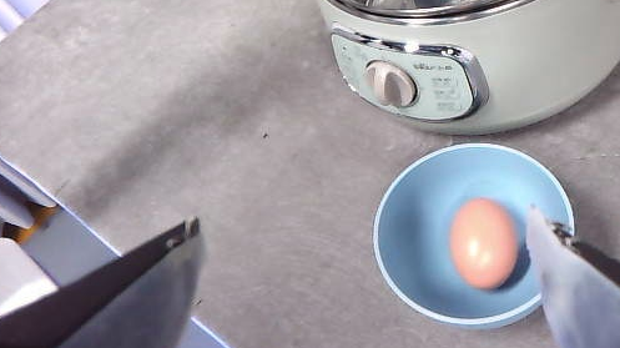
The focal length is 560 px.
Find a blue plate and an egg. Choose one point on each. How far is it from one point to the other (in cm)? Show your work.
Blue plate: at (399, 238), depth ≈ 37.1 cm
Egg: at (484, 243), depth ≈ 35.1 cm
Difference in the image plane ≈ 5.2 cm
Depth difference = 37.1 - 35.1 = 2.0 cm
Distance = √(difference in the image plane² + depth difference²) = √(5.2² + 2.0²) = 5.6 cm
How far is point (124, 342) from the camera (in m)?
0.095
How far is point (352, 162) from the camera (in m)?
0.469
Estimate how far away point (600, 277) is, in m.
0.102
